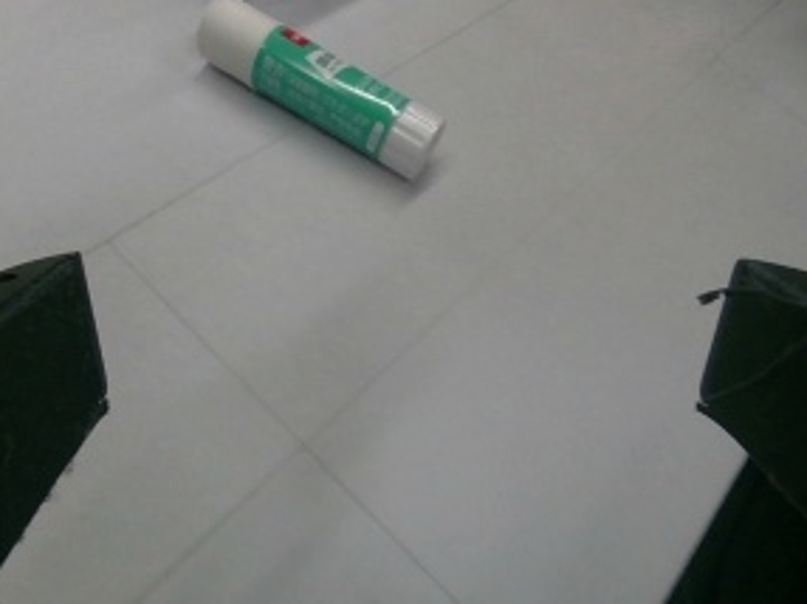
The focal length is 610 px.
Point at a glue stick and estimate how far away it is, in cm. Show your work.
Pixel: (258, 52)
Opposite edges: (300, 113), (334, 55)
Span in pixels = sqrt((334 - 300)**2 + (113 - 55)**2) = 67 px
Real span ~ 2.4 cm
Distance = focal length * real span / span in pixels = 610 * 2.4 / 67 = 21.9 cm
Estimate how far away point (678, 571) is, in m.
0.19
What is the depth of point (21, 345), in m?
0.07
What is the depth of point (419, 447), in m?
0.19
